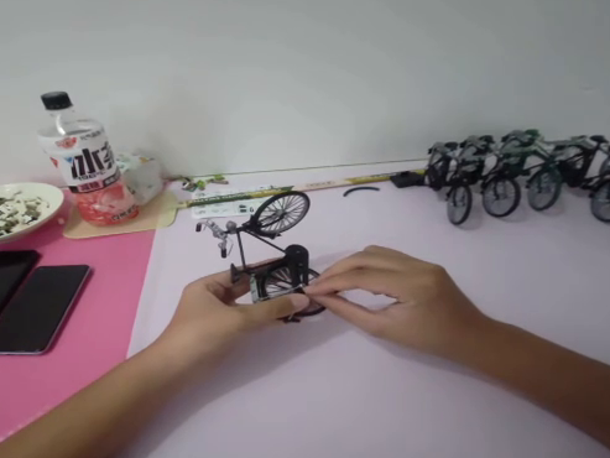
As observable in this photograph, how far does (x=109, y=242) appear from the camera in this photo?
0.515m

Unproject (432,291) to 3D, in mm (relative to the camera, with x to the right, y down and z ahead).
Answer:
(87, 60, 291)

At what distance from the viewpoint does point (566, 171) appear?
0.636m

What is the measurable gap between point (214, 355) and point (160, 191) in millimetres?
438

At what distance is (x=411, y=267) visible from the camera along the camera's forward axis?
0.309 metres

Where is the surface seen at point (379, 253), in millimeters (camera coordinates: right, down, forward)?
(57, 28, 330)

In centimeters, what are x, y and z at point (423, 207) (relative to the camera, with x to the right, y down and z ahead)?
(16.1, -3.7, 60.6)

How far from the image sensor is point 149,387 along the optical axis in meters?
0.253

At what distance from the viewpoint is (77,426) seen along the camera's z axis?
0.224 m

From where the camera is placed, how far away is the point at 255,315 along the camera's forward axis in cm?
29.7

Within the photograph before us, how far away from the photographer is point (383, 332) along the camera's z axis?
1.027ft

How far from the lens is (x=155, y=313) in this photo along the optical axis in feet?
1.294

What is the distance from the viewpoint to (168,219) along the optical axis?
1.843 ft
